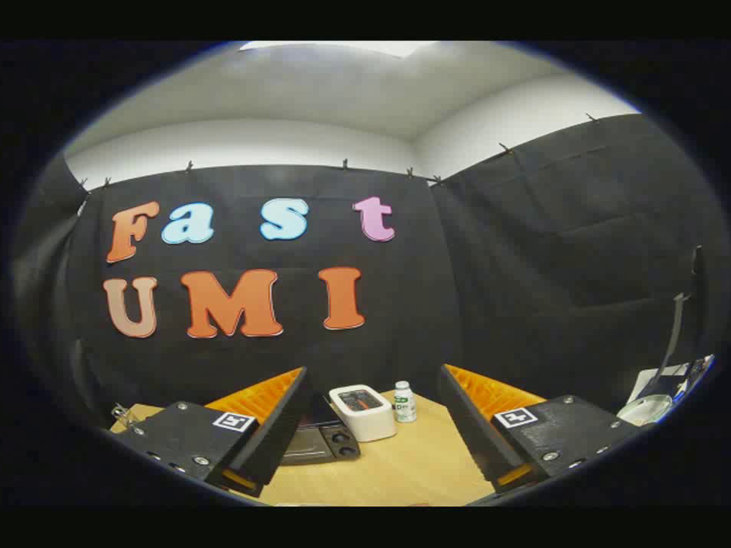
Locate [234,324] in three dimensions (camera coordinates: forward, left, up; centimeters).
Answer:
(76.5, 45.8, -19.6)

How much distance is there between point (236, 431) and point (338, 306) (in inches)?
34.48

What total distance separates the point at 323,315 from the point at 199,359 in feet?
1.658

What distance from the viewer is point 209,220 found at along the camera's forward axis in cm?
81.4

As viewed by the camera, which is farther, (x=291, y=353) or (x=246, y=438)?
(x=291, y=353)

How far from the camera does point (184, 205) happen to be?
2.536 feet

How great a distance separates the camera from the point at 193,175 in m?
0.796

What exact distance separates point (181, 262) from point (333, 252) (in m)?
0.602

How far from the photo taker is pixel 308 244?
945 mm

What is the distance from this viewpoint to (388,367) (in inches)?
37.46

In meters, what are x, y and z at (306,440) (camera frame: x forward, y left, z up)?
(0.420, 0.135, -0.417)

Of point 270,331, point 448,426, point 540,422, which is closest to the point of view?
point 540,422

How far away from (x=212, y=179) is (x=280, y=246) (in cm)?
47.8

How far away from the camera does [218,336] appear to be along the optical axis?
73.3cm

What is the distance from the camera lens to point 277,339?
0.813m

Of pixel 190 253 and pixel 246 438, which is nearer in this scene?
pixel 246 438

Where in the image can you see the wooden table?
(406,464)

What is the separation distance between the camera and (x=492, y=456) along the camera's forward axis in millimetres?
57
